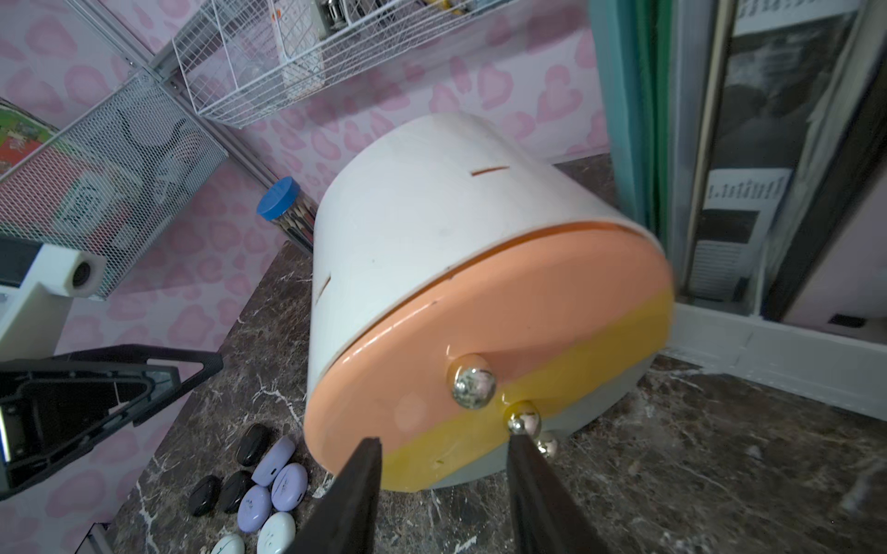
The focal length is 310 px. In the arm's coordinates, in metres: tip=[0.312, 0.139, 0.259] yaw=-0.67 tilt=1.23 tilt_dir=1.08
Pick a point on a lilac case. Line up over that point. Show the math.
Lilac case: at (282, 451)
Going straight down, the gripper lands at: (575, 530)
Error right in the image ≈ -0.360 m
Error up in the image ≈ 0.089 m
Image right, in the arm's axes = (cos(yaw), sin(yaw)) = (cos(-0.67), sin(-0.67)) = (0.784, -0.621)
Image up, in the arm's axes = (-sin(yaw), cos(yaw)) = (0.621, 0.784)
Move = error right · image right + error up · image up = -0.360 · (0.784, -0.621) + 0.089 · (0.621, 0.784) = (-0.227, 0.293) m
Goal = tip + move = (0.312, 0.139) + (-0.227, 0.293) = (0.085, 0.432) m
Length of the move = √((-0.227)² + 0.293²) = 0.371 m
Lined up before moving (within 0.02 m)? 0.371 ≥ 0.02, so no
